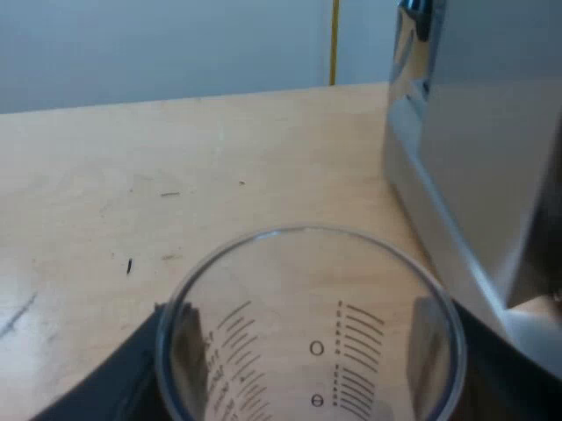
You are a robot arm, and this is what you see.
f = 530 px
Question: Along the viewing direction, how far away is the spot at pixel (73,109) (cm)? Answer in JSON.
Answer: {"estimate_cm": 45.5}

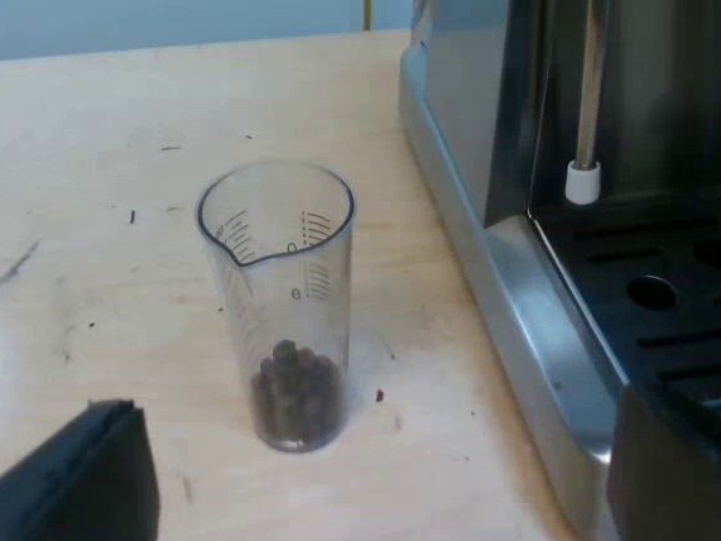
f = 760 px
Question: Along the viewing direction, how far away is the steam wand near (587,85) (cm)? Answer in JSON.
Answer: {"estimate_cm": 27.9}

